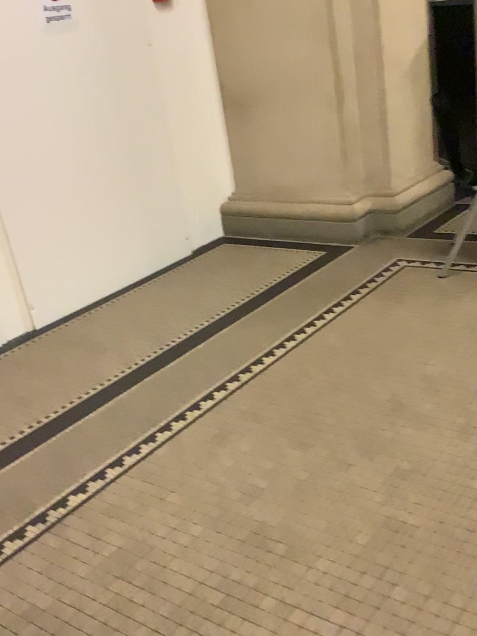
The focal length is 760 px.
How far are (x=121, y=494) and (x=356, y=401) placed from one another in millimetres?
881

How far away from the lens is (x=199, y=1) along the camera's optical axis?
453 cm

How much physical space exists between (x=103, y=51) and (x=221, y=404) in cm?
221

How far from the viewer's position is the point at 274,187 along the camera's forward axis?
4681mm

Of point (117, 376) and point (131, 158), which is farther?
point (131, 158)

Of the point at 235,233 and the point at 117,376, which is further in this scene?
the point at 235,233

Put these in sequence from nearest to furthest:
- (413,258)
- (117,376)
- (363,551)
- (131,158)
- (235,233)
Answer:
(363,551) < (117,376) < (413,258) < (131,158) < (235,233)

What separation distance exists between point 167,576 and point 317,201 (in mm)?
2964

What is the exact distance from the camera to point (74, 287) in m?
4.08

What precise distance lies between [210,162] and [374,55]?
122 cm

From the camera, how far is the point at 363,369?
9.52 feet

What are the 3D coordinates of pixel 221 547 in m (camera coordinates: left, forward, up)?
(0.05, 2.06, -0.63)

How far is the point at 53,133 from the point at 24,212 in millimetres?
426

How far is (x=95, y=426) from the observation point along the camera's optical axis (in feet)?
9.27

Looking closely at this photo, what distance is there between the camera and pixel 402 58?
4382mm

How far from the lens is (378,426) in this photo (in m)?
2.51

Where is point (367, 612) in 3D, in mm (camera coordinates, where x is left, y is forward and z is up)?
(-302, 1758, -690)

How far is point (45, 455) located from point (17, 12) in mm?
2147

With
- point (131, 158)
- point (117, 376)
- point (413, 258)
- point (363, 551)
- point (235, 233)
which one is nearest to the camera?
point (363, 551)

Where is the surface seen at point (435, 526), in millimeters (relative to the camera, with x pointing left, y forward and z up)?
(-525, 1995, -557)

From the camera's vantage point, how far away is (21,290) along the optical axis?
150 inches

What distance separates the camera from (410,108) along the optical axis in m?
4.50

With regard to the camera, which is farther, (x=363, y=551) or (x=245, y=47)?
(x=245, y=47)
